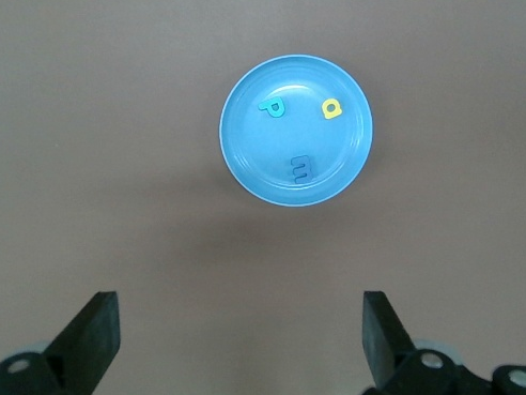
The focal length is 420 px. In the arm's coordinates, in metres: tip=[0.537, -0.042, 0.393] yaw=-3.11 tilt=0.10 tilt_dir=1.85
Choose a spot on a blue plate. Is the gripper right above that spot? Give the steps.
Blue plate: at (244, 149)
Spot straight below the gripper: (253, 136)
Error right in the picture ≈ -0.012 m
Error up in the picture ≈ -0.017 m
Picture right, in the arm's axes = (cos(yaw), sin(yaw)) = (cos(-3.11), sin(-3.11)) = (-1.000, -0.032)
Picture up, in the arm's axes = (-sin(yaw), cos(yaw)) = (0.032, -1.000)
Move = error right × picture right + error up × picture up = -0.012 × (-1.000, -0.032) + (-0.017) × (0.032, -1.000) = (0.011, 0.017) m
New position = tip + move = (0.537, -0.042) + (0.011, 0.017) = (0.548, -0.025) m
Length of the move = √(0.011² + 0.017²) = 0.02025 m
Lined up (within 0.02 m)? 0.02025 ≥ 0.02, so no
